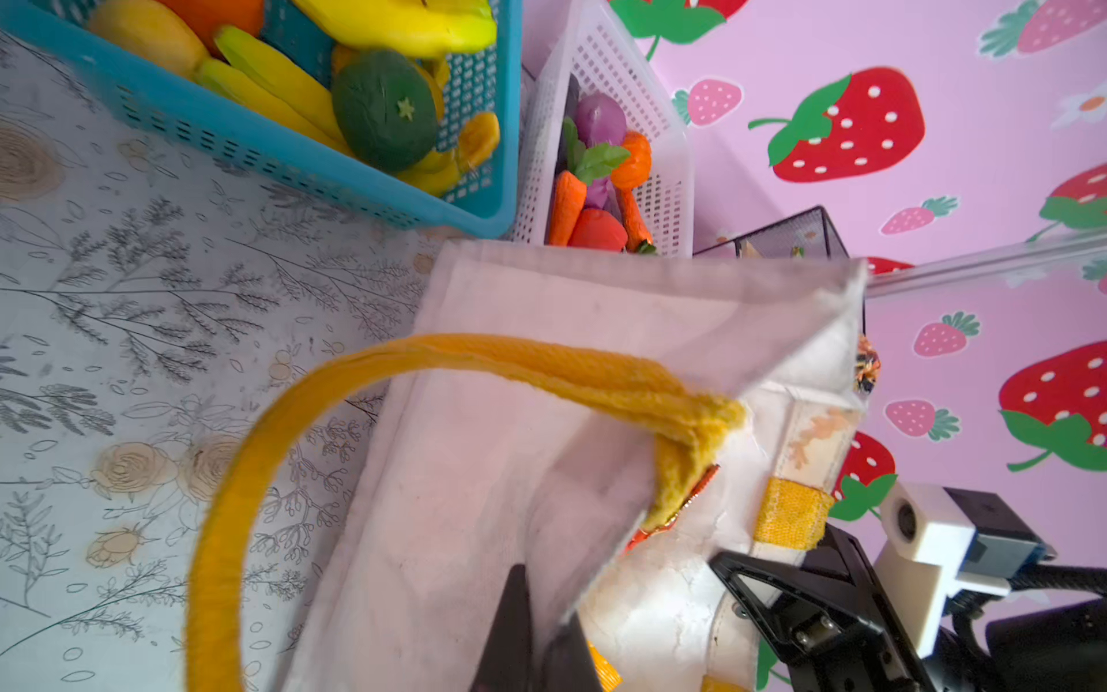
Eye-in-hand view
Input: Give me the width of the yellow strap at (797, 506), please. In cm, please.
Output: 4.2cm.
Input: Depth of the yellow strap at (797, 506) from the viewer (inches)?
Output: 9.6in.
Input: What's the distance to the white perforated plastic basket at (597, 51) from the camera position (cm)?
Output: 46.2cm.
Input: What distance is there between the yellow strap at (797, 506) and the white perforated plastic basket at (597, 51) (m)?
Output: 0.494m.
